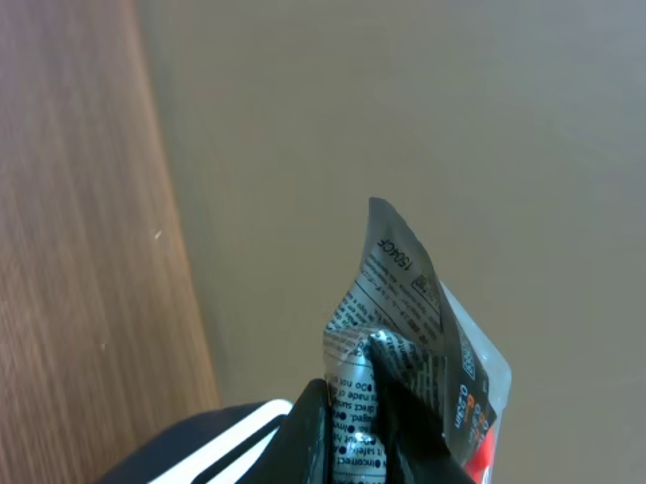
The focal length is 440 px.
> In terms of distance to the camera, which is greater: the spot at pixel (474, 354) or the spot at pixel (113, 88)?
the spot at pixel (113, 88)
> Does the camera see the spot at pixel (425, 182) at a greater distance than the spot at pixel (127, 425)?
yes
> I'd like the distance from the camera to the spot at pixel (194, 276). (Unit: centimetres)
around 36.8 cm
> Estimate depth: the spot at pixel (582, 386). (Unit: centimetres)
around 30.2 cm
> From the viewpoint of this shot, is the spot at pixel (400, 31) under 80 cm away?
yes
